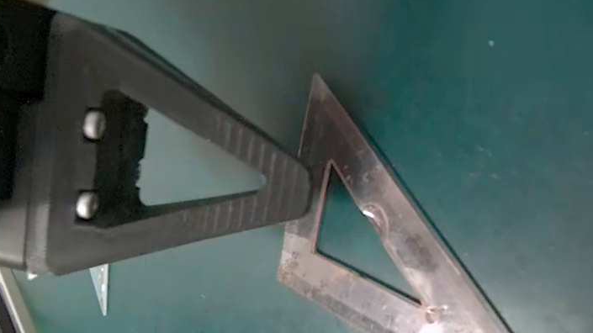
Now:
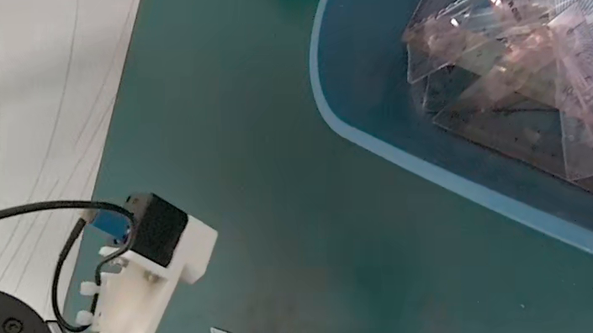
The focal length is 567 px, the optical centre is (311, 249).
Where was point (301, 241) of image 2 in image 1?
[198, 3]
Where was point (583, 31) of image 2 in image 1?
out of view
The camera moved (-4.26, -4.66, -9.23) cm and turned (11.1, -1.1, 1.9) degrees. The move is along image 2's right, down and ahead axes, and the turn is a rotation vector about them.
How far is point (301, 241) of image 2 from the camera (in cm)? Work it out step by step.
Same point in image 1: (198, 3)
Lens distortion: small, but non-square pixels can throw off triangulation
Estimated depth ≈ 36.6 cm
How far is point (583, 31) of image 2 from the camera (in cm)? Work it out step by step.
Same point in image 1: out of view, so can't triangulate
Estimated depth ≈ 22.7 cm
